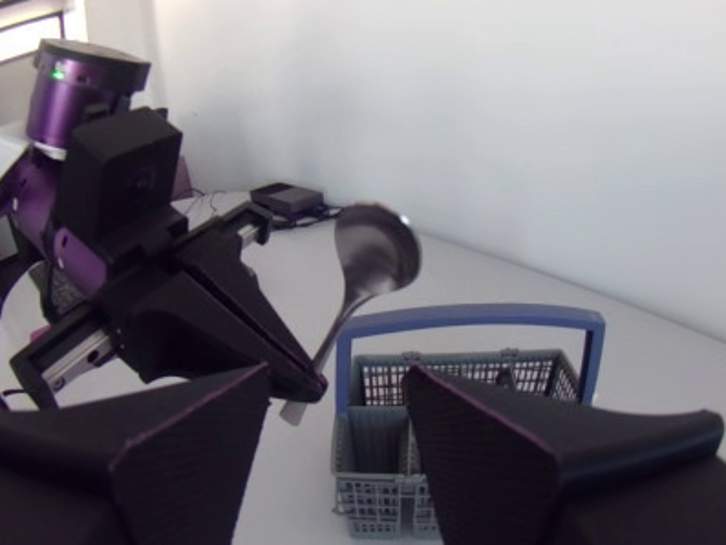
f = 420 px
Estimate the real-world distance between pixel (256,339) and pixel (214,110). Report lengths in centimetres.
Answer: Just about 181.2 centimetres.
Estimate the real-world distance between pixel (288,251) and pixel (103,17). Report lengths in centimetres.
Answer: Just about 225.8 centimetres.
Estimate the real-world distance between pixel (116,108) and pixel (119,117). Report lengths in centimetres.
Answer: Just about 5.3 centimetres.
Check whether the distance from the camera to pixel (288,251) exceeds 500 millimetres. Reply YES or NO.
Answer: YES
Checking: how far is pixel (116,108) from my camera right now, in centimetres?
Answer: Looks like 18.2 centimetres.
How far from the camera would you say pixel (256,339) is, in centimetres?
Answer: Maybe 15.9 centimetres.
